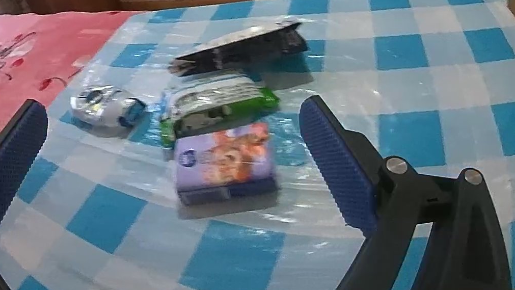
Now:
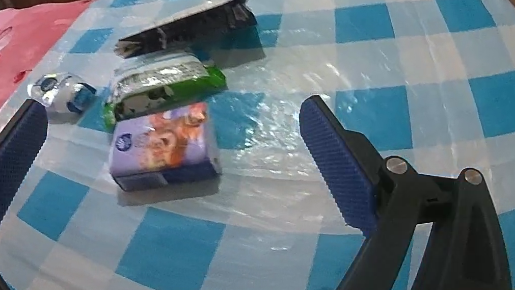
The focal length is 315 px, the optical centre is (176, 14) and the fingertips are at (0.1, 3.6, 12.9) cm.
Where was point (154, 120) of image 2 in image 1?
[217, 137]
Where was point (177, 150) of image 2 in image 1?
[243, 166]
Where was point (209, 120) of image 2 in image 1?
[269, 138]
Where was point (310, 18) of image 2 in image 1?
[353, 45]
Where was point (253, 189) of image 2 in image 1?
[310, 201]
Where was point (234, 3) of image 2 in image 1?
[288, 29]
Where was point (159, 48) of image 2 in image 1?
[213, 68]
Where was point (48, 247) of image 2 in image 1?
[102, 259]
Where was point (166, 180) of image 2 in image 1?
[229, 194]
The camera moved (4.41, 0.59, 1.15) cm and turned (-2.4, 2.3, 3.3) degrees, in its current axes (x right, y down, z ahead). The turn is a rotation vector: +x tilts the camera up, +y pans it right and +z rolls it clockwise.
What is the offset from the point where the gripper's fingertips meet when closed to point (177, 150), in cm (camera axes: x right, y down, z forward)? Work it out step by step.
Match in image 1: (243, 166)
Lens distortion: too large to triangulate
Depth: about 19.3 cm
Right of the camera: about 0.0 cm
Down from the camera: about 8.9 cm
Offset = (right, down, depth) - fingertips = (0.0, 8.9, 19.3) - (0.1, 3.6, 12.9) = (-0.1, 5.3, 6.4) cm
Would the fingertips close on that exact spot? no
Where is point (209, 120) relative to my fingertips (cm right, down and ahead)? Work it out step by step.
Match in image 1: (269, 138)
Lens distortion: too large to triangulate
Depth: about 21.9 cm
Right of the camera: about 2.4 cm
Down from the camera: about 7.7 cm
Offset = (right, down, depth) - fingertips = (2.4, 7.7, 21.9) - (0.1, 3.6, 12.9) = (2.3, 4.1, 9.0) cm
Would the fingertips close on that exact spot? no
